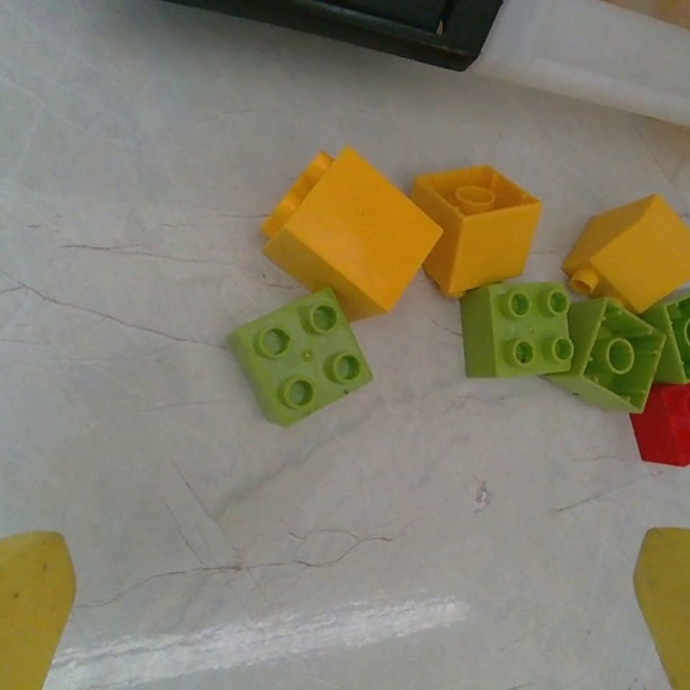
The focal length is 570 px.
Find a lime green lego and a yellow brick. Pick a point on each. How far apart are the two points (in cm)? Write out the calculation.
Lime green lego: at (301, 355), depth ≈ 16.5 cm
Yellow brick: at (636, 252), depth ≈ 20.4 cm
Offset across the image ≈ 12.4 cm
Depth offset = 20.4 - 16.5 = 3.9 cm
Straight-line distance = sqrt(offset across the image^2 + depth offset^2) = sqrt(12.4^2 + 3.9^2) = 13.0 cm
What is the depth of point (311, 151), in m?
0.189
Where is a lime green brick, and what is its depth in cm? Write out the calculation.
Pixel: (515, 322)
Opposite edges: (464, 333), (567, 324)
Size in the image = sqrt((567 - 464)^2 + (333 - 324)^2) = 103 px
Real size ≈ 3.6 cm
Depth = focal length * real size / size in the image = 570 * 3.6 / 103 = 19.9 cm
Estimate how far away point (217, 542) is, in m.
0.171
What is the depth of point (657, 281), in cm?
20.8
